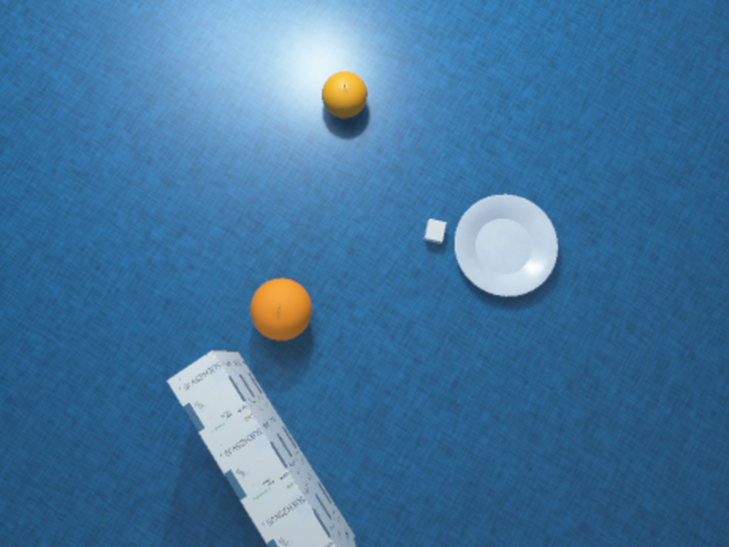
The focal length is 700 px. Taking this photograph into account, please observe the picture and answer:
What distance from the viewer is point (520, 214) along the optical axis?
3.216 feet

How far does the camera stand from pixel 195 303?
95.8 cm

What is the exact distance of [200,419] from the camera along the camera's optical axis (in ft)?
2.442

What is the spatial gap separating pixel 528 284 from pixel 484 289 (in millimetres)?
62

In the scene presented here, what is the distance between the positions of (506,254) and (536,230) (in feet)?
0.175

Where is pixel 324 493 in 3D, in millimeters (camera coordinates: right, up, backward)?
(-51, -278, -897)

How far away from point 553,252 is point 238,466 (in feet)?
1.672

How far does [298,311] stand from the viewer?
894mm

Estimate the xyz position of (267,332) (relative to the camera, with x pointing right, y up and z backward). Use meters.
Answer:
(-0.126, -0.075, -0.900)

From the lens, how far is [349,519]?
933 millimetres

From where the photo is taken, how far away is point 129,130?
98.4 cm

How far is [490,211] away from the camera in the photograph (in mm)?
979

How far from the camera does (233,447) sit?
74.2 cm

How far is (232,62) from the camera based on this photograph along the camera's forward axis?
1002mm

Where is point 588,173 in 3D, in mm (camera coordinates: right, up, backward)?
(320, 143, -1001)
